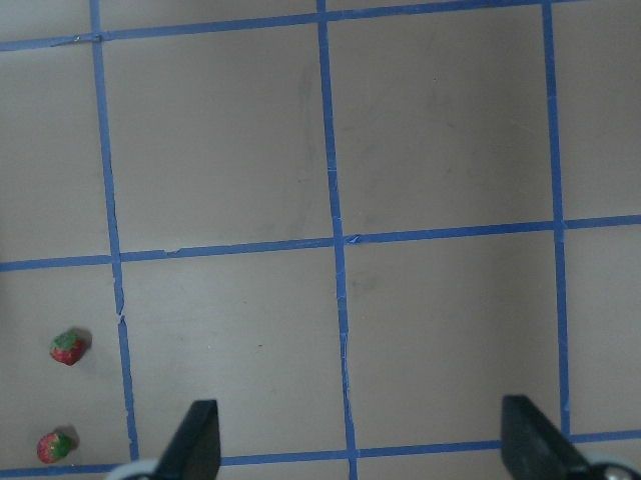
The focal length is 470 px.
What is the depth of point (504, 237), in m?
0.500
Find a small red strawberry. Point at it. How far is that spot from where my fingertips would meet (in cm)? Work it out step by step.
Where the fingertips would meet: pixel (357, 408), depth ≈ 16.0 cm
Small red strawberry: pixel (65, 349), depth ≈ 49.4 cm
Forward = object depth − fingertip depth = 49.4 − 16.0 = 33.4 cm
Right of the fingertips ≈ -28.5 cm
Down from the fingertips ≈ 5.7 cm
Straight-line distance = √(forward² + right² + down²) = √(33.4² + (-28.5)² + 5.7²) = 44.3 cm
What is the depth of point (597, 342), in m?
0.502
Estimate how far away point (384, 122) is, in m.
0.497
